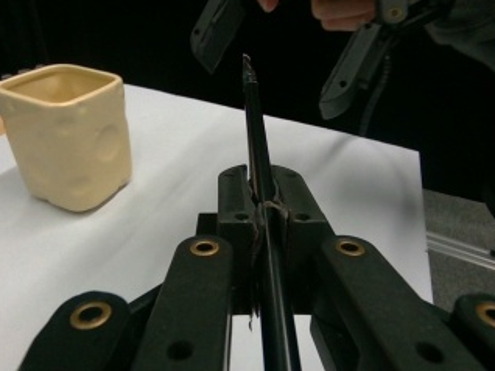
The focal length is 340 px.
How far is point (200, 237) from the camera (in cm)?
7.8
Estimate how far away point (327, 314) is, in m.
0.073
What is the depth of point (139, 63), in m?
1.213
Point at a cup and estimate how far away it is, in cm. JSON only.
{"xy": [69, 137], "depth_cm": 26.5}
